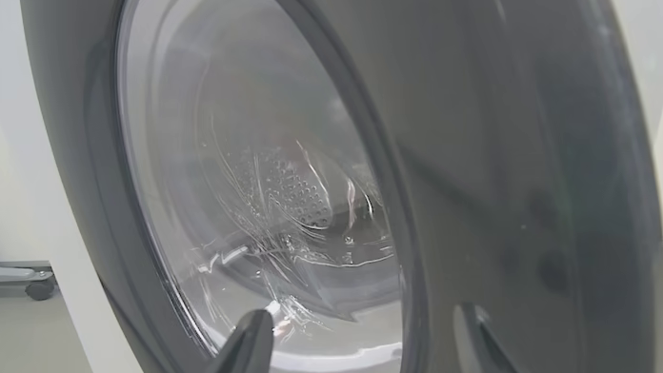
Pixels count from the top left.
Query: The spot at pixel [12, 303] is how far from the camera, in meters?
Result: Approx. 1.211 meters.
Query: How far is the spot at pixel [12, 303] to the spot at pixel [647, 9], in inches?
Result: Approx. 56.5 inches.
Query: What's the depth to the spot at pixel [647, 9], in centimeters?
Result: Approx. 39.7 centimeters.
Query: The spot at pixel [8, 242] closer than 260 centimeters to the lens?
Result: Yes.
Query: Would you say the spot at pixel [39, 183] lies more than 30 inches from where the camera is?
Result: No.
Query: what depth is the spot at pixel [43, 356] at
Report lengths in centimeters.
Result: Approx. 97.7 centimeters.
